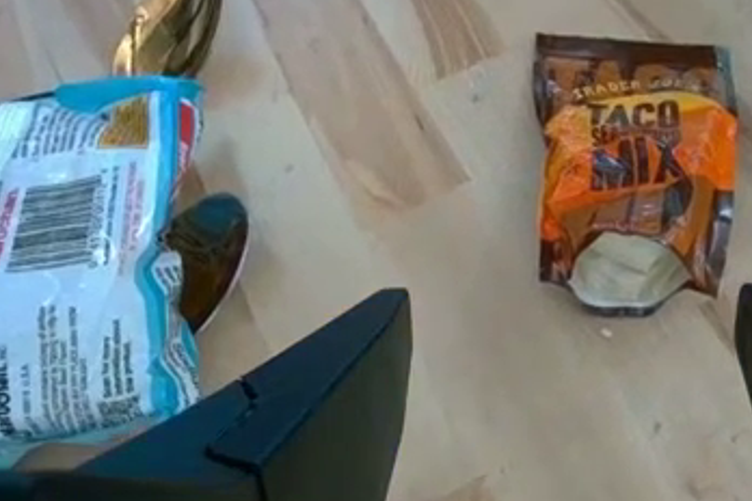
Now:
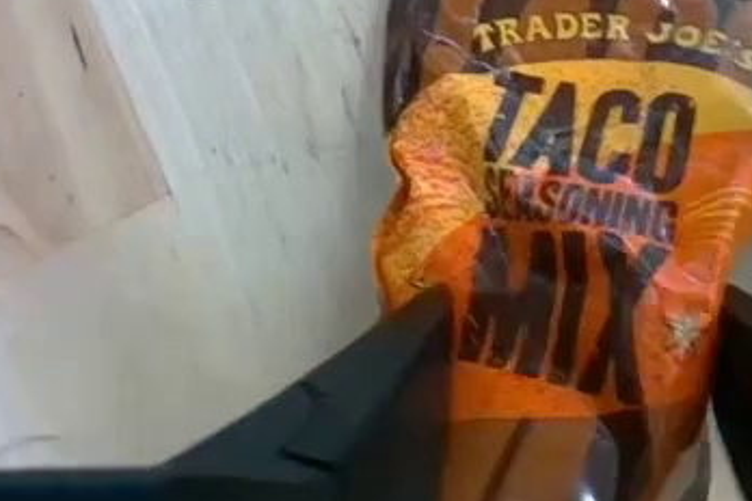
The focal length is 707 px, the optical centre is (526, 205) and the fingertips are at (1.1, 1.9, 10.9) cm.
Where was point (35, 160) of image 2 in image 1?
[399, 171]
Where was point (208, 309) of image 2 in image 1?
[489, 226]
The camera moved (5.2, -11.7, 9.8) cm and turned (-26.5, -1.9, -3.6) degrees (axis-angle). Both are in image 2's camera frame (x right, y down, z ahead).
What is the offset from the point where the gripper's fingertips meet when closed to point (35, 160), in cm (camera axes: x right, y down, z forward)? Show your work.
Match in image 1: (399, 171)
Lens distortion: small
With the camera's turn undone = (399, 171) rotated by (26.5, 1.9, 3.6) degrees = (421, -198)
Parallax in x = 421 - 35 = 386 px
Pixels from centre = 421 - 526 = -105 px
Depth = (focal length × move right - pixels from centre × move ahead) / parallax = (707 × 5.2 - (-105) × 9.8) / 386 = (3676.4 - (-1029)) / 386 = 4705.4 / 386 = 12.2 cm
Right of the camera = (x - centre x) × depth / focal length = (35 - 526) × 12.2 / 707 = -8.5 cm
Down from the camera = (y - centre y) × depth / focal length = (160 - 205) × 12.2 / 707 = -0.8 cm
From the fingertips = (right, down, depth) - fingertips = (-8.5, -0.8, 12.2) - (1.1, 1.9, 10.9) = (-9.6, -2.7, 1.3) cm
Would closing now pinch that exact spot? no
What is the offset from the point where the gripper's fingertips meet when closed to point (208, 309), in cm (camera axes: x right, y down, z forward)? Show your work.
Match in image 1: (489, 226)
Lens distortion: small
With the camera's turn undone = (489, 226) rotated by (26.5, 1.9, 3.6) degrees = (520, -123)
Parallax in y = -123 - 309 = -432 px
Pixels from centre = -123 - 205 = -328 px
Depth = (focal length × move down - pixels from centre × move ahead) / parallax = (707 × (-11.7) - (-328) × 9.8) / (-432) = (-8271.9 - (-3214.4)) / (-432) = -5057.5 / (-432) = 11.7 cm
Right of the camera = (x - centre x) × depth / focal length = (208 - 526) × 11.7 / 707 = -5.3 cm
Down from the camera = (y - centre y) × depth / focal length = (309 - 205) × 11.7 / 707 = 1.7 cm
From the fingertips = (right, down, depth) - fingertips = (-5.3, 1.7, 11.7) - (1.1, 1.9, 10.9) = (-6.4, -0.2, 0.8) cm
Would closing now pinch that exact spot? no
